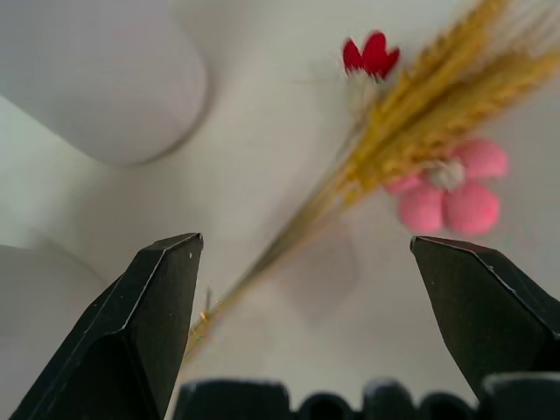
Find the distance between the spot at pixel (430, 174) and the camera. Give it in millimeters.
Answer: Roughly 150 millimeters.
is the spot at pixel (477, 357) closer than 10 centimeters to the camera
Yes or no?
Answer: Yes.
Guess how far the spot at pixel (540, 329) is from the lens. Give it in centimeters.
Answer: 5.8 centimeters.
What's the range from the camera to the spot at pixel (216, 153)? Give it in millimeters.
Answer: Approximately 195 millimeters.
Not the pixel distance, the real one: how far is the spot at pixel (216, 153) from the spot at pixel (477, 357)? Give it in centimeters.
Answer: 15.7 centimeters or so.
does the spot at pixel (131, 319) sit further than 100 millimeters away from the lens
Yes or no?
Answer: No.
